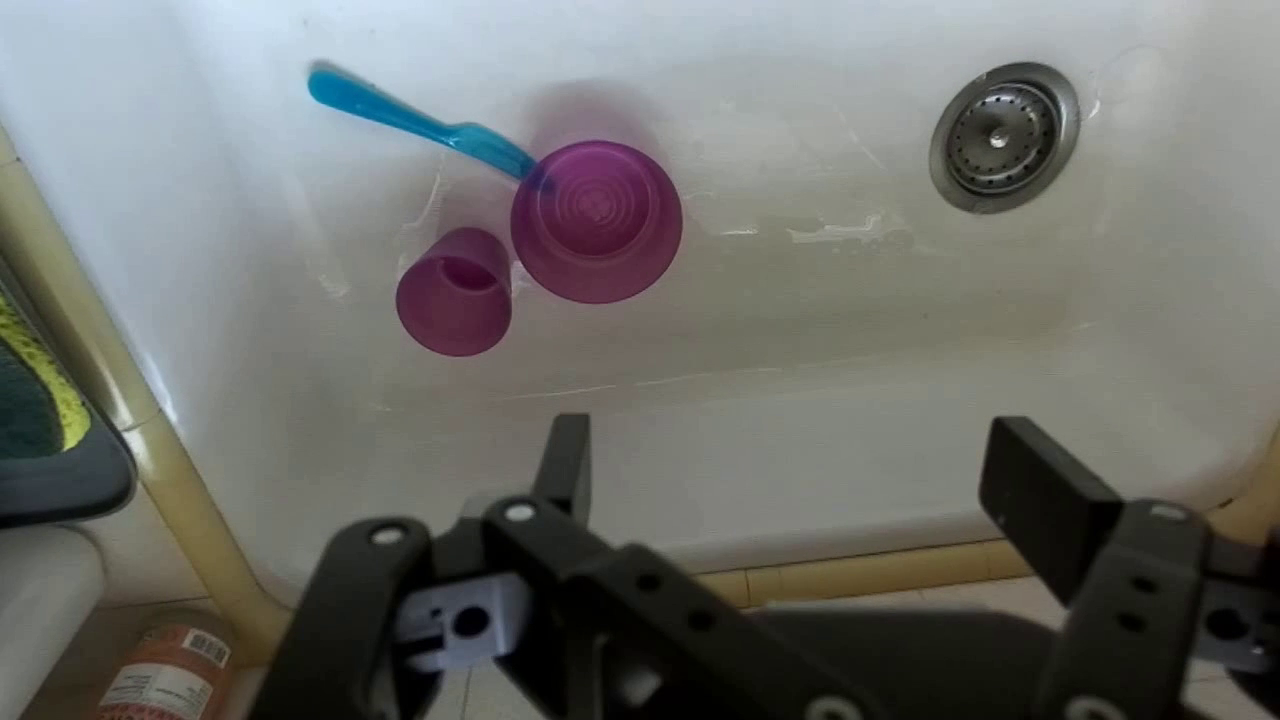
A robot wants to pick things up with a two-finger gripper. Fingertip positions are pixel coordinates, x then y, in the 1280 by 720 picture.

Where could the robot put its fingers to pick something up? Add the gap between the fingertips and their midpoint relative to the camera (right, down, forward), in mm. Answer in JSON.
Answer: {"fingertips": [[395, 273], [520, 313]], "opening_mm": 90, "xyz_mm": [-133, -49, 523]}

